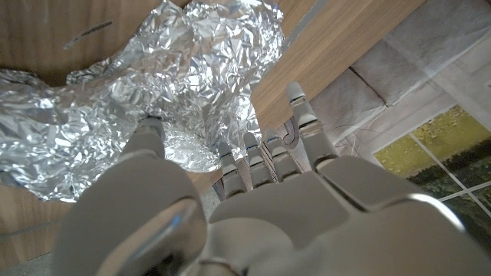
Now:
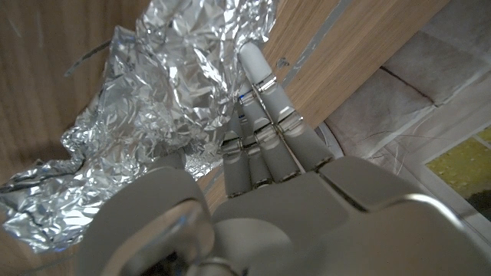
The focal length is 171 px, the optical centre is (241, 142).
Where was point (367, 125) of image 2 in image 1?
[334, 117]
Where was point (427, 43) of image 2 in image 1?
[386, 51]
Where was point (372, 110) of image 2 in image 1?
[339, 104]
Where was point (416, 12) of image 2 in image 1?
[377, 23]
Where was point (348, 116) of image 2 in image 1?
[318, 107]
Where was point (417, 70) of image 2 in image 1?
[378, 73]
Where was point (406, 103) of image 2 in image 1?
[366, 102]
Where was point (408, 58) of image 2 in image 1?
[370, 62]
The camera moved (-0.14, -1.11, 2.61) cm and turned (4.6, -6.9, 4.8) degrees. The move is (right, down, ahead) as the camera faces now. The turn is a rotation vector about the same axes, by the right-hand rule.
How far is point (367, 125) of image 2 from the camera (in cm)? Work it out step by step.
Same point in image 1: (334, 117)
Lens distortion: small
With the camera's turn undone = (334, 117) rotated by (-4.6, 6.9, -4.8) degrees = (359, 120)
Shift in x = 359 − 367 = -8 px, too small to triangulate
Depth ≈ 40.5 cm
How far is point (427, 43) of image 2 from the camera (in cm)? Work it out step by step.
Same point in image 1: (386, 51)
Lens distortion: small, but non-square pixels can throw off triangulation
Depth ≈ 27.6 cm
